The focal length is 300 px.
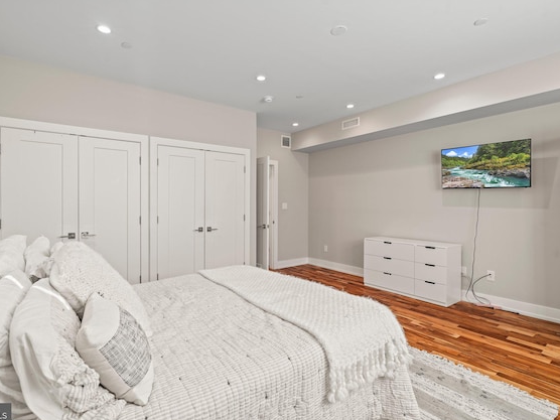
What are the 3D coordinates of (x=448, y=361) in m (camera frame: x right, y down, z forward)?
(1.36, 1.23, 2.49)

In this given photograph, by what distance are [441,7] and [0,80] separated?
3.88 metres

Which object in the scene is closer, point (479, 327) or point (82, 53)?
point (82, 53)

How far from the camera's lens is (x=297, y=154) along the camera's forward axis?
19.9 ft

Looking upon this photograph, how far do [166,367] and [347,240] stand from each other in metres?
4.69

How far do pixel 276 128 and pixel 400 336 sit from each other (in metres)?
4.48

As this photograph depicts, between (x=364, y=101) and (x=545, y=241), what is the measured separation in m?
2.66

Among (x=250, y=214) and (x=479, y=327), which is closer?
(x=479, y=327)

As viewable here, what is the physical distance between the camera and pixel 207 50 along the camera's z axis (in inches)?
107

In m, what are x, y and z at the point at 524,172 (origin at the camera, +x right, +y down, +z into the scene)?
(2.76, -0.42, 3.53)

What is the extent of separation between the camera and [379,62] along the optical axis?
3.04 metres

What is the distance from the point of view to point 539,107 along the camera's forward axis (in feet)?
11.5

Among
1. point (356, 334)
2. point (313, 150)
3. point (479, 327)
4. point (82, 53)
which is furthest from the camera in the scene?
point (313, 150)

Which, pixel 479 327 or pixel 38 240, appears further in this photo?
pixel 479 327

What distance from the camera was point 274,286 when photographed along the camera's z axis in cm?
225

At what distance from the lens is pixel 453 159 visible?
4.08 metres

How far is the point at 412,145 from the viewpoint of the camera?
4606mm

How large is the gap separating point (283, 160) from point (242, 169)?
5.47ft

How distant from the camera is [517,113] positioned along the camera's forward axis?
3.64 m

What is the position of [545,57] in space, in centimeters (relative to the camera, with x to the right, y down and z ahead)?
(255, -147, 301)

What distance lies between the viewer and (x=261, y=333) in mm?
1448

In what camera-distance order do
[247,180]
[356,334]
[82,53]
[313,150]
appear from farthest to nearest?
1. [313,150]
2. [247,180]
3. [82,53]
4. [356,334]

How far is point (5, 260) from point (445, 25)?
10.9 feet
